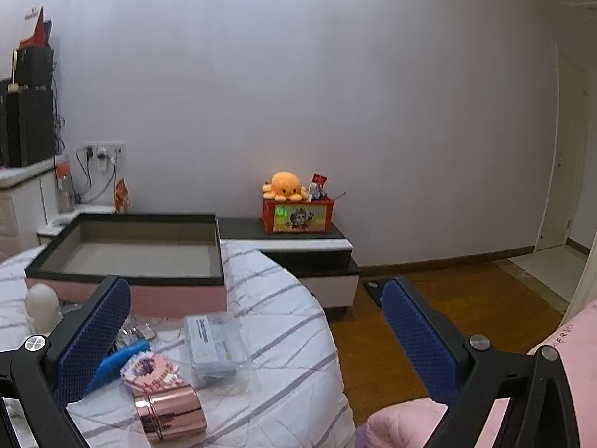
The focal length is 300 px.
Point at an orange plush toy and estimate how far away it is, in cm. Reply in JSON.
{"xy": [283, 188], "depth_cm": 138.5}
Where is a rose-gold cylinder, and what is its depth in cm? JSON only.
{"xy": [168, 414], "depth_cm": 18.3}
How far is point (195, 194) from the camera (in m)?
1.555
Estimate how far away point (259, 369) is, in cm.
27.7
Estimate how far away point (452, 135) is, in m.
1.607
